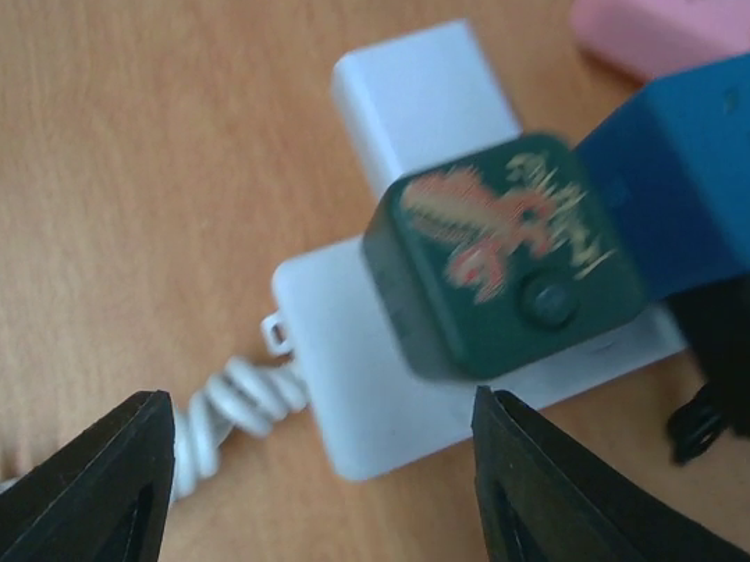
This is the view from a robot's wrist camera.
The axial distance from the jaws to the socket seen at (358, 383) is 0.07 metres.
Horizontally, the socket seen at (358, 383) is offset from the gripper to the right.
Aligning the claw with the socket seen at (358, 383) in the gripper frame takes 0.01 metres right and 0.06 metres down.
